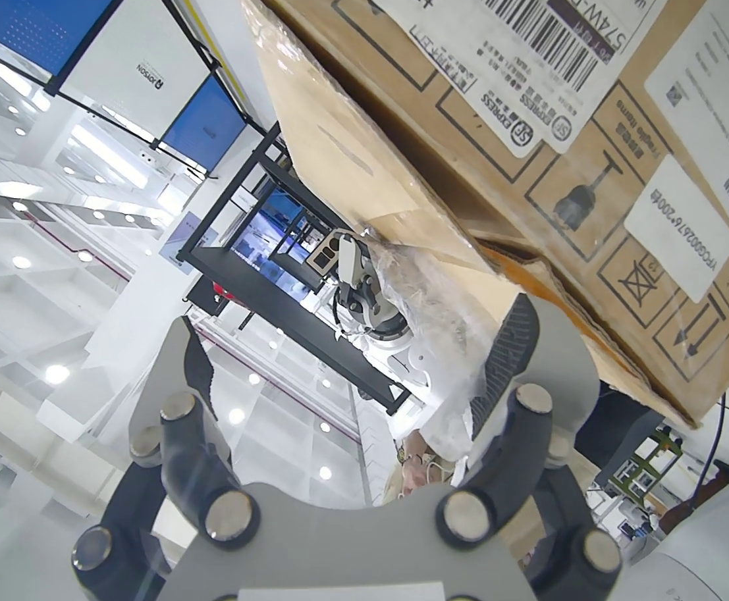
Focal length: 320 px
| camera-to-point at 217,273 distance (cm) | 83 |
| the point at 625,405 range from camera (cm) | 80 |
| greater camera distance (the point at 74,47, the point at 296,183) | point at 74,47 |
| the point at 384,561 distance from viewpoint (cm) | 6 |
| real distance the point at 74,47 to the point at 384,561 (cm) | 289 |
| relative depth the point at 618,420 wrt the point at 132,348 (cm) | -274 |
